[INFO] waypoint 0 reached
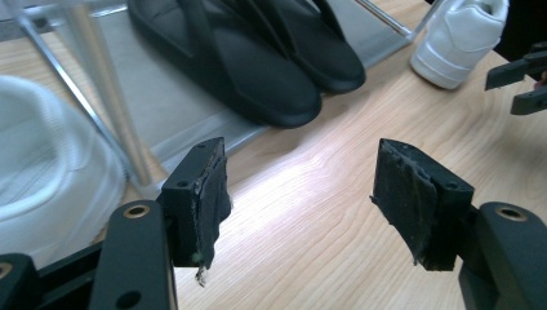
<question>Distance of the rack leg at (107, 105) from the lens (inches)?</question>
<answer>5.2 in.</answer>
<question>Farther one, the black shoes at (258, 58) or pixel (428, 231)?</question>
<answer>The black shoes at (258, 58).</answer>
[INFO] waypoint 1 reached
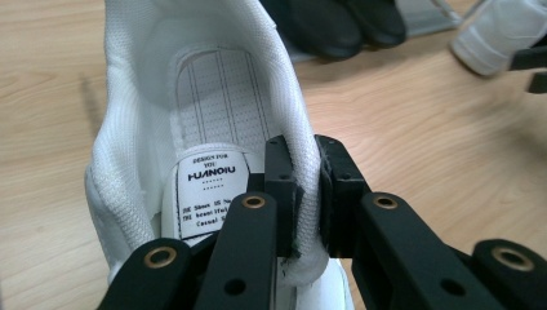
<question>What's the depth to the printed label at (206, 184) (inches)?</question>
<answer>5.1 in.</answer>
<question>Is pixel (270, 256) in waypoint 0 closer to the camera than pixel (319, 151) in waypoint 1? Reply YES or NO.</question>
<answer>NO.</answer>
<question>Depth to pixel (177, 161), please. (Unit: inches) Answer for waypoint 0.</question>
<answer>9.8 in.</answer>
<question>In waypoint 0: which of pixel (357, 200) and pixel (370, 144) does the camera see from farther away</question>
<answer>Pixel (370, 144).</answer>
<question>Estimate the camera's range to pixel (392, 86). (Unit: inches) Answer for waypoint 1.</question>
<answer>14.2 in.</answer>
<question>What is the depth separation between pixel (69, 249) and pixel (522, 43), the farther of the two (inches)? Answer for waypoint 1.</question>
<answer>7.8 in.</answer>
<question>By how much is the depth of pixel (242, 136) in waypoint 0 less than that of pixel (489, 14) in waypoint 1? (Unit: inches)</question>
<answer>4.4 in.</answer>
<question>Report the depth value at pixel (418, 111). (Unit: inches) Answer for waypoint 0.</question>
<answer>14.7 in.</answer>
